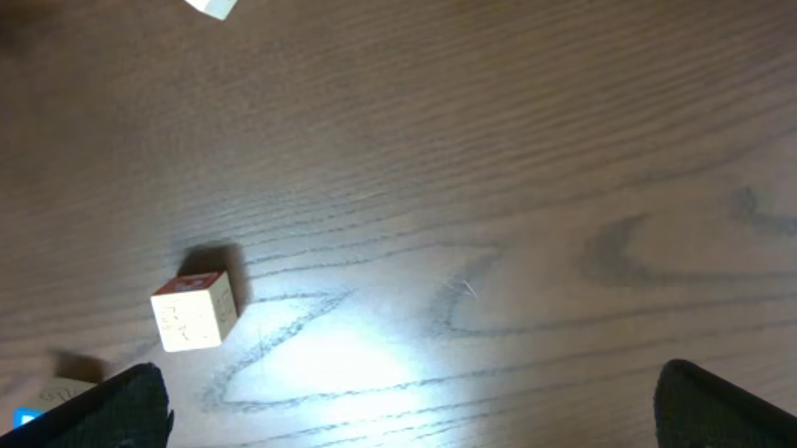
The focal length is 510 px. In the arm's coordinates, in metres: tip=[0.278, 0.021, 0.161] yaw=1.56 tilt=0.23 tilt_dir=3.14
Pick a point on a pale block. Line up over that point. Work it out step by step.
Pale block: pixel (193, 301)
Going straight down, the gripper lands at: (405, 218)
Error right in the picture: about -0.104 m
Error up in the picture: about -0.036 m
Picture right, in the arm's axes = (cos(yaw), sin(yaw)) = (cos(1.56), sin(1.56)) = (0.011, 1.000)
Picture up, in the arm's axes = (-sin(yaw), cos(yaw)) = (-1.000, 0.011)
Move = error right * picture right + error up * picture up = -0.104 * (0.011, 1.000) + (-0.036) * (-1.000, 0.011) = (0.035, -0.104) m
New position = tip + move = (0.278, 0.021) + (0.035, -0.104) = (0.313, -0.083) m
Length of the move = sqrt(0.035^2 + (-0.104)^2) = 0.110 m
Lined up already (within 0.02 m)? 0.110 >= 0.02, so no
